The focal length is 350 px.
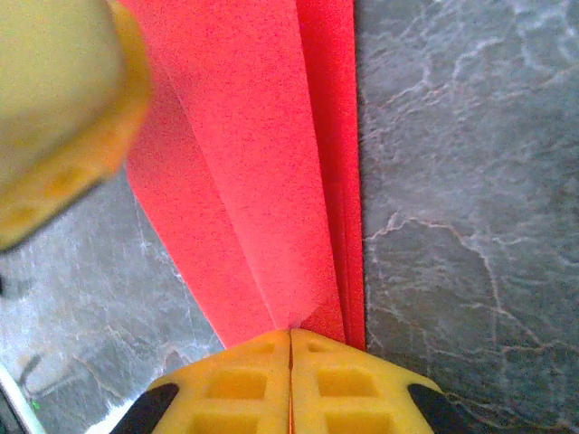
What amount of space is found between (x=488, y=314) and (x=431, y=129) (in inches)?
1.39

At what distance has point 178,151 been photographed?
109 millimetres

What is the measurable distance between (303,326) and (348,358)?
0.066 feet

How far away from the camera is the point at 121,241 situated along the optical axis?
15.1 centimetres

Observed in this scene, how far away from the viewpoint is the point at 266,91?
85 mm

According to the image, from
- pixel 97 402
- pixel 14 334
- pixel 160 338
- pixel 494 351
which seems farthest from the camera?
pixel 14 334

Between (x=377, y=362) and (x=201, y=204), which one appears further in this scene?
(x=201, y=204)

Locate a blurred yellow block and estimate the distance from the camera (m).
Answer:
[54, 117], 0.042 m

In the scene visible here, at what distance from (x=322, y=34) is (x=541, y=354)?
0.07 m

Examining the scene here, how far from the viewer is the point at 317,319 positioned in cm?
8.8

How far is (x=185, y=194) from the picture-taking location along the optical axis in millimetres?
110

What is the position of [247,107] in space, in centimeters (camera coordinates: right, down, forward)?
(-1.2, -2.7, 9.0)

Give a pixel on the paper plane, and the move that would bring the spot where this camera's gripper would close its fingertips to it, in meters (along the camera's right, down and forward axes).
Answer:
[262, 163], offset (-0.008, -0.048, -0.003)

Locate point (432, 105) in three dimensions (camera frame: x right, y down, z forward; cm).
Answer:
(2.6, -2.0, 6.5)

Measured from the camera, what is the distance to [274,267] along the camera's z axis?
0.308 ft

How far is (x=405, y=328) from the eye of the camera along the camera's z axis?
0.244ft

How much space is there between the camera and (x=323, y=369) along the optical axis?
0.07m

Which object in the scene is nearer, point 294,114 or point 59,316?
point 294,114

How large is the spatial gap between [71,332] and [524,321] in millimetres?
231
